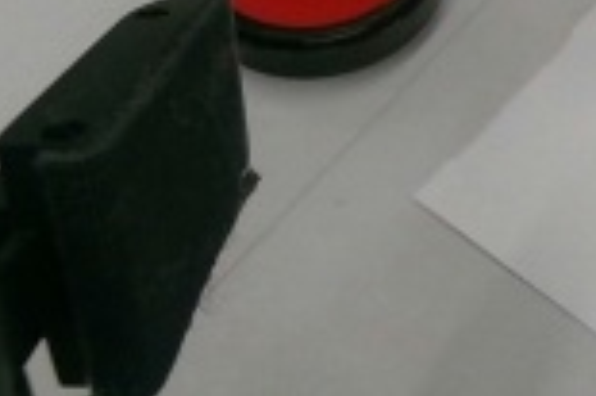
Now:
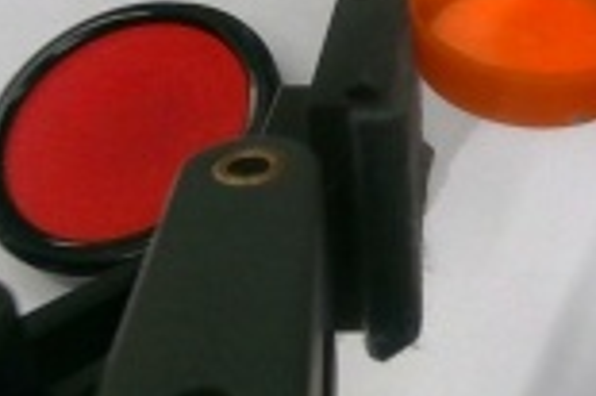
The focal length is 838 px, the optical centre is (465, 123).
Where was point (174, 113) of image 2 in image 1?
out of view
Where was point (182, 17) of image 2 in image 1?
out of view
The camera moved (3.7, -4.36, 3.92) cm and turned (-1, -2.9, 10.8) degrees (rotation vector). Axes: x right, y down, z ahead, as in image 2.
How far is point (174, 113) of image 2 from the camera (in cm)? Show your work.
Same point in image 1: out of view, so can't triangulate
Depth ≈ 18.2 cm
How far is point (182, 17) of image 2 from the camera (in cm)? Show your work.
Same point in image 1: out of view, so can't triangulate
Depth ≈ 19.5 cm
